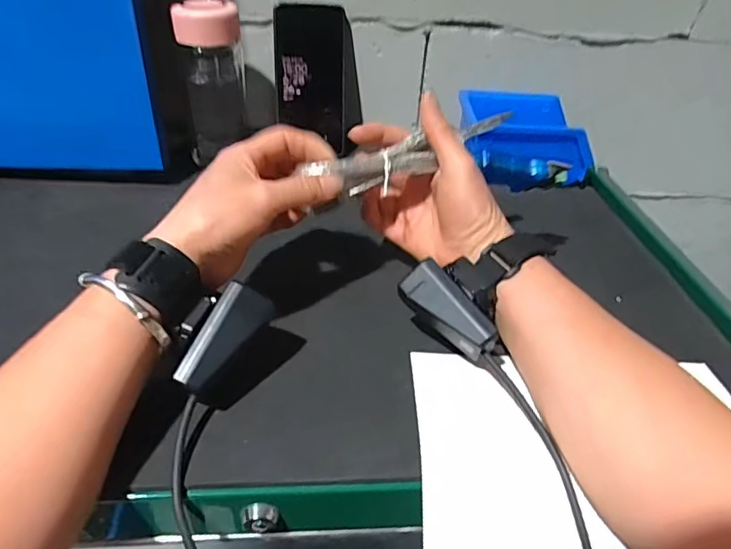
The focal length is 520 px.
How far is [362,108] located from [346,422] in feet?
1.446

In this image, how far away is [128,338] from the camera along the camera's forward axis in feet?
0.888

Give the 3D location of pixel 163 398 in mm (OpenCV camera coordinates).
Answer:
(-116, 71, 297)

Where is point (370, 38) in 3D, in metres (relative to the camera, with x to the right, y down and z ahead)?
(0.005, -0.272, 0.597)

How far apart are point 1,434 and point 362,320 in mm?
228

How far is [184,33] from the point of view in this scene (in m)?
0.496

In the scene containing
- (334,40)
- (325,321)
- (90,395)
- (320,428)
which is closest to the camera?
(90,395)

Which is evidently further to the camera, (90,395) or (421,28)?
(421,28)

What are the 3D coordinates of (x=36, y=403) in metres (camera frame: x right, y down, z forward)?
(-0.151, 0.059, 0.237)

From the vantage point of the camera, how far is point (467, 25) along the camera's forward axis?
23.39 inches

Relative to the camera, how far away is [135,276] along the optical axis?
27.8cm

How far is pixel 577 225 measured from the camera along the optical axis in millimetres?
511

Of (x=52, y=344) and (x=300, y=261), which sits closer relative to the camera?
(x=52, y=344)

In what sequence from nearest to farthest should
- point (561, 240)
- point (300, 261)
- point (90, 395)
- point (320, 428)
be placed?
point (90, 395) < point (320, 428) < point (300, 261) < point (561, 240)

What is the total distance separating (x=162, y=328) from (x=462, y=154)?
22.6 centimetres

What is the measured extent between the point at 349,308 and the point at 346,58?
0.334 meters

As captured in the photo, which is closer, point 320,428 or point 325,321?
point 320,428

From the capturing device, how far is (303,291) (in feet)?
1.362

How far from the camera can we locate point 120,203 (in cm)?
49.9

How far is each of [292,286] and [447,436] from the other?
6.72 inches

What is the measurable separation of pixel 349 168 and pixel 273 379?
15.3 cm

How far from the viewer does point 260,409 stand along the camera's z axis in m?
0.317

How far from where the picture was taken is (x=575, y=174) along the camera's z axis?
1.874 ft
